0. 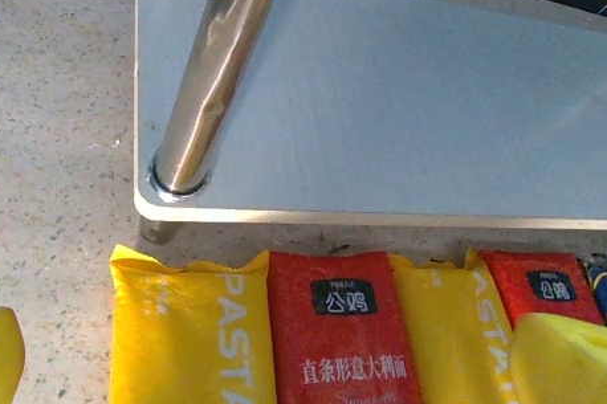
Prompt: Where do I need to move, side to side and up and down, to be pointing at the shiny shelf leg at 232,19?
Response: About 1.1 centimeters to the left and 3.4 centimeters up.

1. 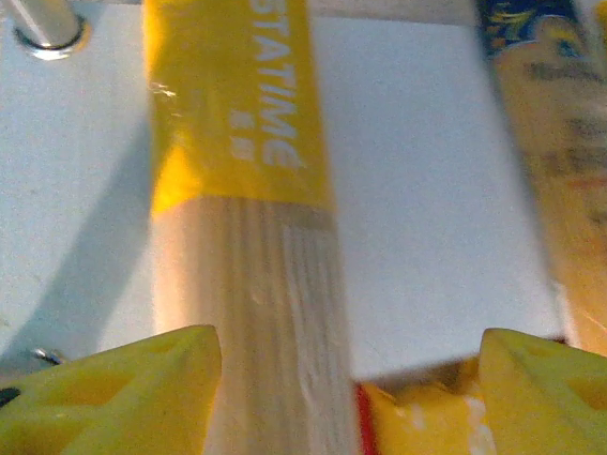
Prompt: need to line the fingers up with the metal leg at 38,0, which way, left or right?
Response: Left, that's it.

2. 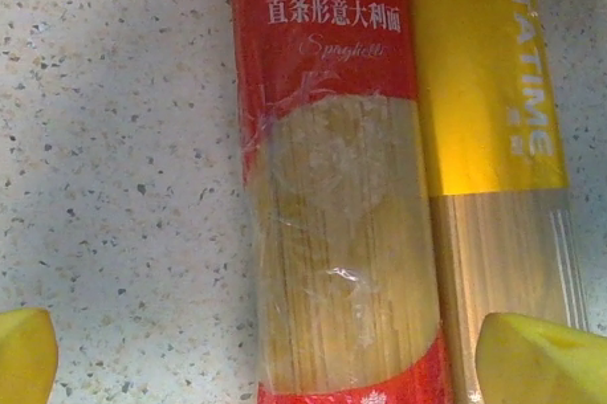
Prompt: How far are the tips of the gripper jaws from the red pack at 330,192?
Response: Roughly 11.2 centimeters.

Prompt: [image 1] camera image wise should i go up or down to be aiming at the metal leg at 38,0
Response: That's a move up.

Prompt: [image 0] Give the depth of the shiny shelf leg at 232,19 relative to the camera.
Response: Estimated at 17.0 centimeters.

